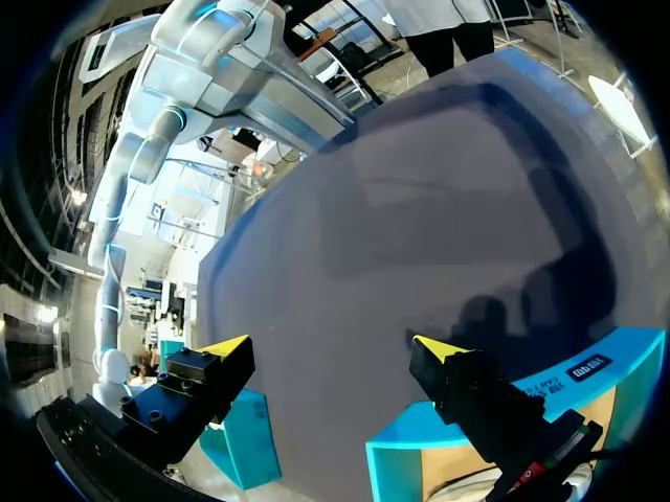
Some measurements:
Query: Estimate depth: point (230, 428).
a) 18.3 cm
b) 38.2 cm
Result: b
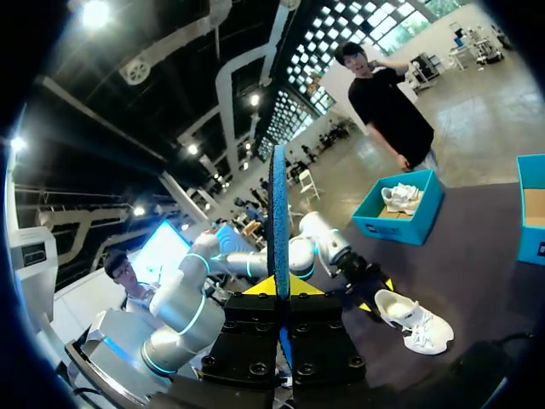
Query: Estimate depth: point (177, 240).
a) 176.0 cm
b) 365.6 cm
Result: a
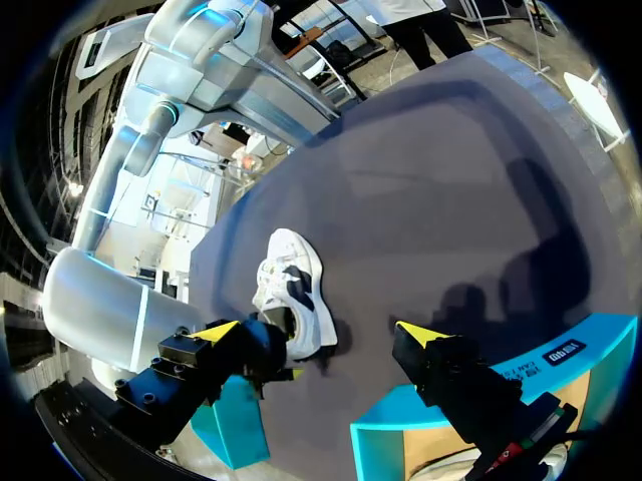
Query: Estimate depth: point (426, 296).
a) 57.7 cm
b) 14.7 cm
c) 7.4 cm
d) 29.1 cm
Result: d
